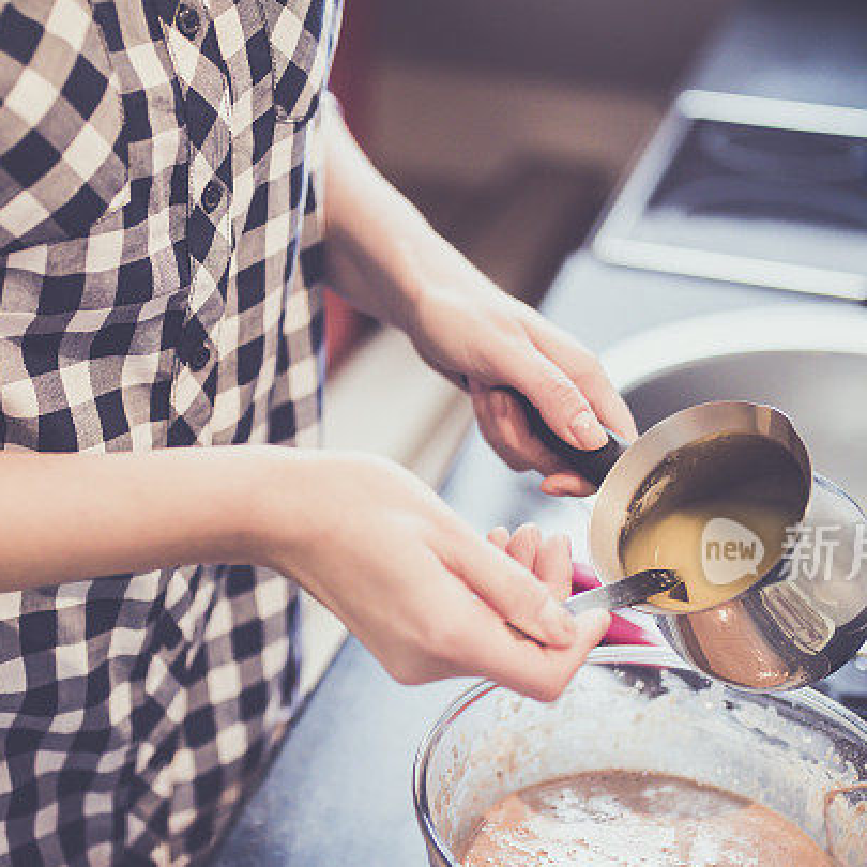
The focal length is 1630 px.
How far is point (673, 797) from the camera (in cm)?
75.2
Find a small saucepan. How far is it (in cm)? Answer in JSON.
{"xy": [728, 544], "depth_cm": 75.7}
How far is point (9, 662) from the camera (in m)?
0.77
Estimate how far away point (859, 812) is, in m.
0.72
